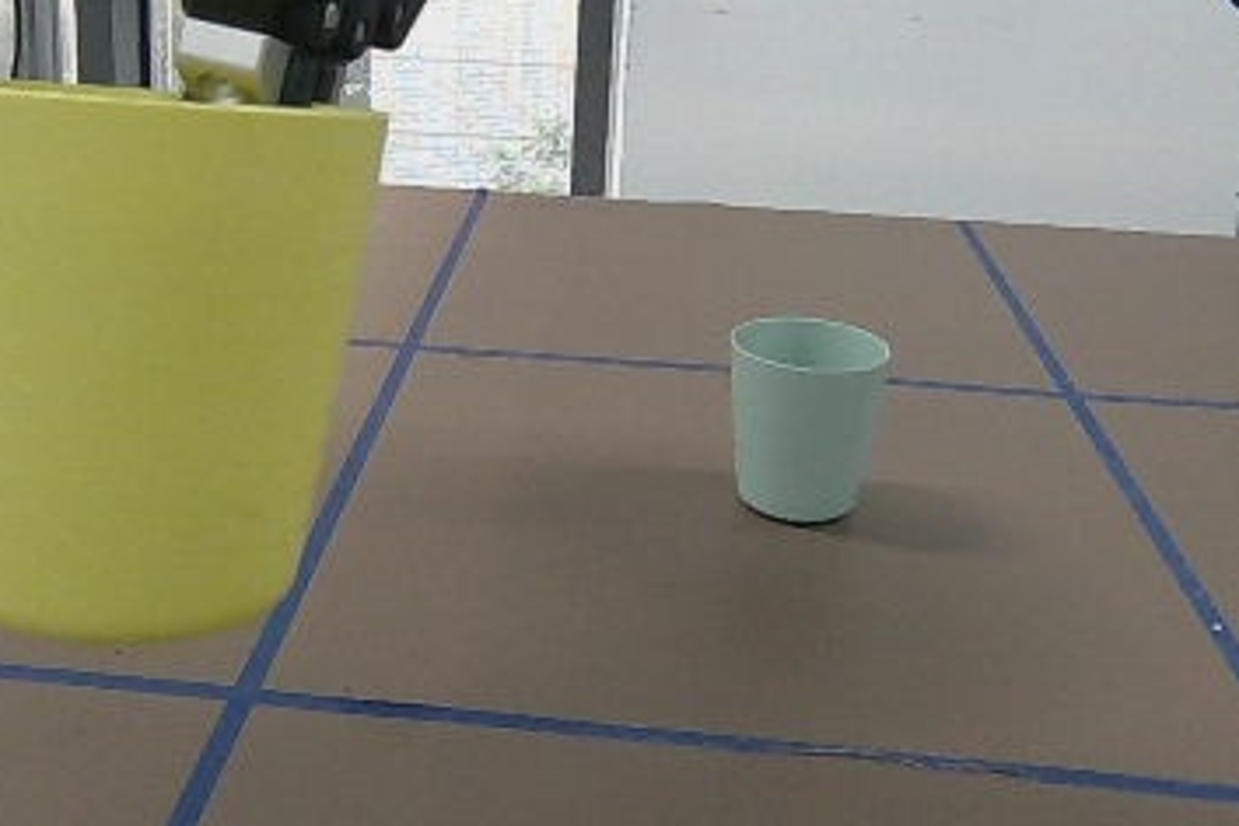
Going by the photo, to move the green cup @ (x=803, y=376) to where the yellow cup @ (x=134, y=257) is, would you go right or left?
left
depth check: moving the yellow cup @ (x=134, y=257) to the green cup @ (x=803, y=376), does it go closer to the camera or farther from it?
farther
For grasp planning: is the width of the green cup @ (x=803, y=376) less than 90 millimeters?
yes
